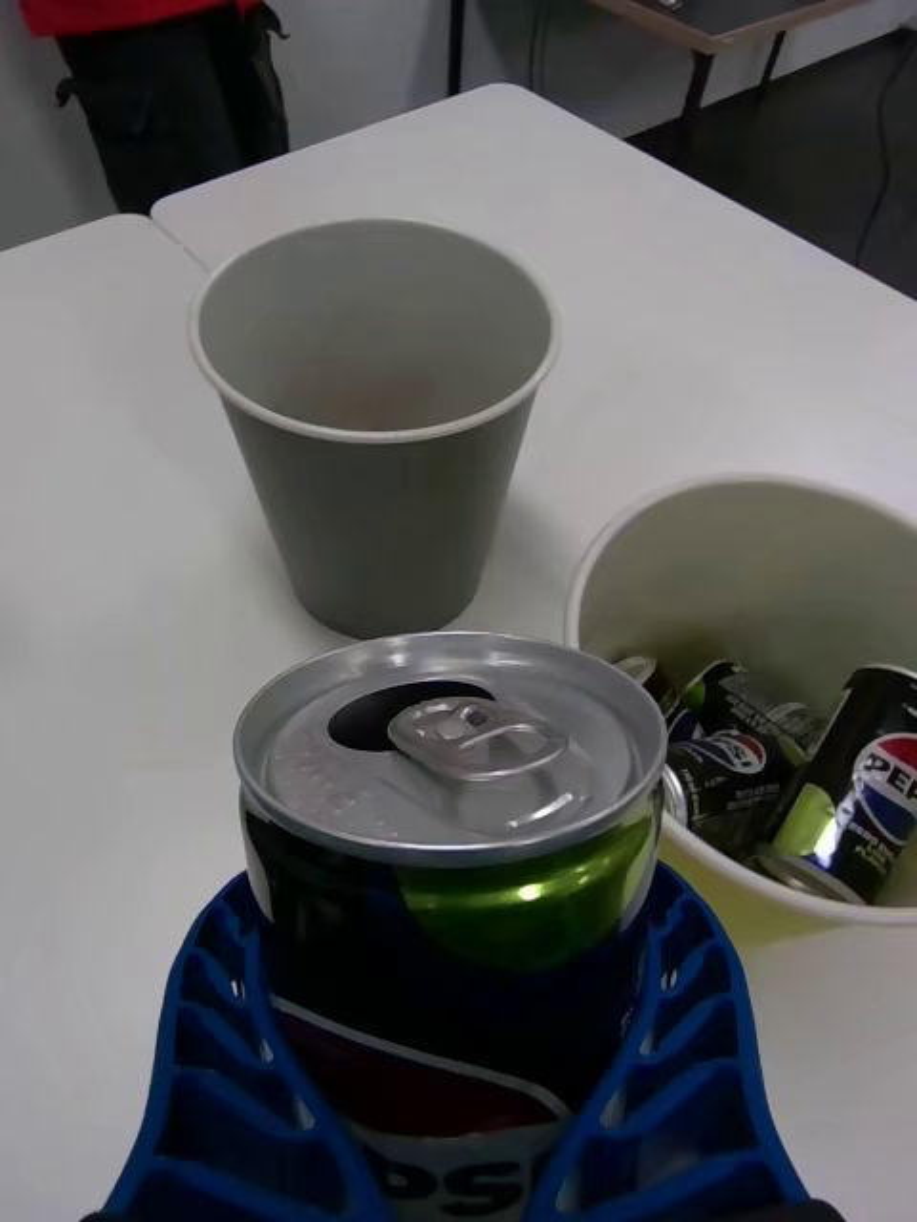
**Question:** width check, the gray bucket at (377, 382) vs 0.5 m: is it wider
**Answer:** No

